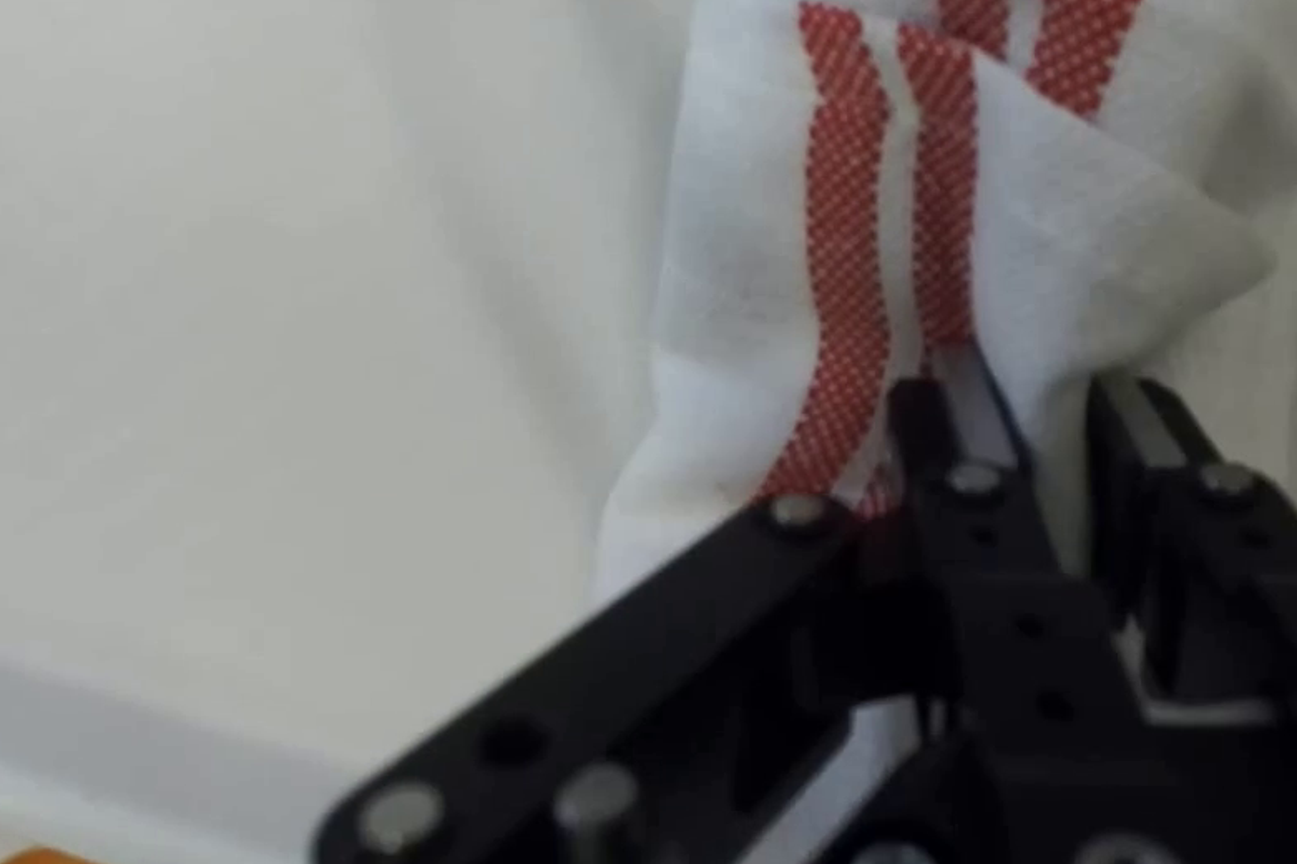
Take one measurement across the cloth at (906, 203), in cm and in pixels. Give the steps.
True size ~ 7.3 cm
Edge pixels: (676, 119), (1206, 314)
Size in the image = sqrt((1206 - 676)**2 + (314 - 119)**2) = 565 px
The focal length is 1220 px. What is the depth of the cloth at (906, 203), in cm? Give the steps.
Depth = focal length * true size / size in the image = 1220 * 7.3 / 565 = 15.8 cm
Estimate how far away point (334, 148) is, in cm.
21.1
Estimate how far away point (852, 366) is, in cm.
16.2
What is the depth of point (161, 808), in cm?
21.7
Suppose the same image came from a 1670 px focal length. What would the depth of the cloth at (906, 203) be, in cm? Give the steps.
Depth = focal length * true size / size in the image = 1670 * 7.3 / 565 = 21.6 cm
